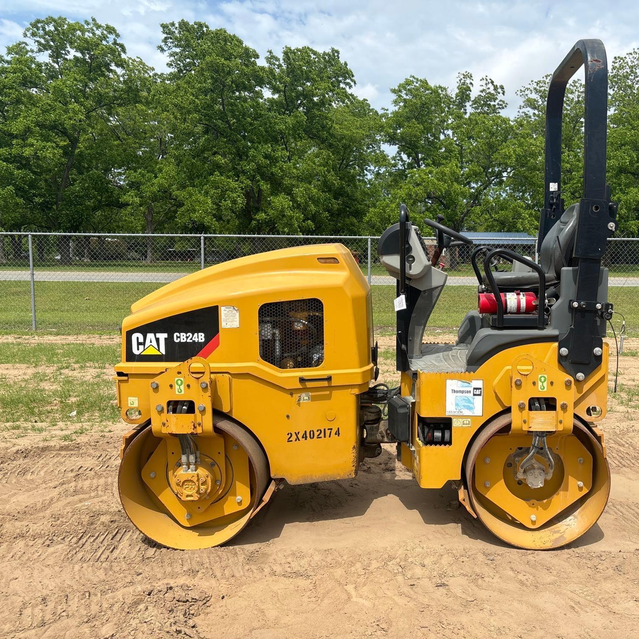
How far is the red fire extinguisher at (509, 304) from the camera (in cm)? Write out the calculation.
Opposite edges: (478, 303), (538, 302)
Physical size ≈ 38.9 cm
Size in the image = sqrt((538 - 478)^2 + (303 - 302)^2) = 60 px
Focal length ≈ 620 px
Distance from the camera = focal length * physical size / size in the image = 620 * 38.9 / 60 = 402.0 cm
